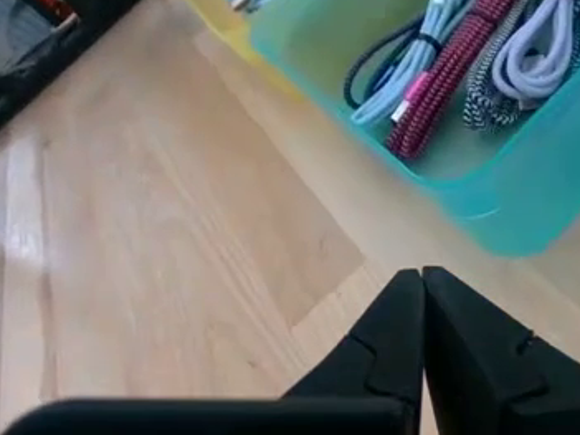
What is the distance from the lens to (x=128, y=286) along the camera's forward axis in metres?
0.27

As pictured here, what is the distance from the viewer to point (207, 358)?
21.7cm

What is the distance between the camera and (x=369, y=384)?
0.06 m

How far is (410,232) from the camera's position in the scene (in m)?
0.19

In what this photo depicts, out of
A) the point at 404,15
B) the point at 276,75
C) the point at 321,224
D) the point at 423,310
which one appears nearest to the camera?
the point at 423,310

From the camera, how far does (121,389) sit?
0.24 m

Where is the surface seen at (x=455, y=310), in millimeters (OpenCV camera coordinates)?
(26, 14, 80)

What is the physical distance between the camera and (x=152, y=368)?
23.3 cm

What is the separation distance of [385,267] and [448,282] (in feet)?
0.30

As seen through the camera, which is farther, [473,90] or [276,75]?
[276,75]

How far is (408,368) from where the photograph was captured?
0.06 m

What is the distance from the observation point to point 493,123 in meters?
0.19

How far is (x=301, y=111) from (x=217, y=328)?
0.357 ft

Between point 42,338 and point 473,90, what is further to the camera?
point 42,338

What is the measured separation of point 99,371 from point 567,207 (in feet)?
0.68

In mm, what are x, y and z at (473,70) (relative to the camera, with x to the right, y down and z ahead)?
(71, -57, 198)

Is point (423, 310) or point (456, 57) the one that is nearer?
point (423, 310)

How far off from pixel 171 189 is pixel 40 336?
0.332 ft

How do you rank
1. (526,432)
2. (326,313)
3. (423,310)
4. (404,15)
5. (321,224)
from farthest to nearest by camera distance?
(404,15) > (321,224) > (326,313) > (423,310) > (526,432)

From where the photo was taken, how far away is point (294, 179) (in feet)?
0.78

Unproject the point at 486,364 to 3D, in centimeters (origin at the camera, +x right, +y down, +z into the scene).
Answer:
(2.4, 1.8, 6.3)

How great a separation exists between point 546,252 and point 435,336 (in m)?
0.09

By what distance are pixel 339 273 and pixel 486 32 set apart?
0.358 feet
